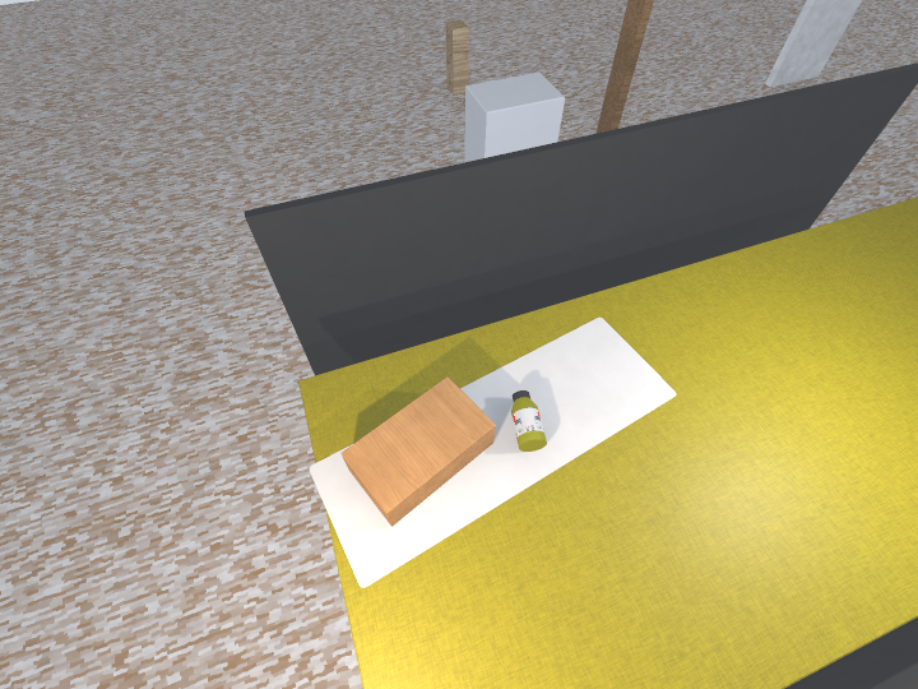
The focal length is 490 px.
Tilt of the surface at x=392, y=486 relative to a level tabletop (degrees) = 0
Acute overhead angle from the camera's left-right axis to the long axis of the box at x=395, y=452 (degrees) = 41
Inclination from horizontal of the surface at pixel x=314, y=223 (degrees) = 90
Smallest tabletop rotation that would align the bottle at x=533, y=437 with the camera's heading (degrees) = 8
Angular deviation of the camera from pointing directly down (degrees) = 36
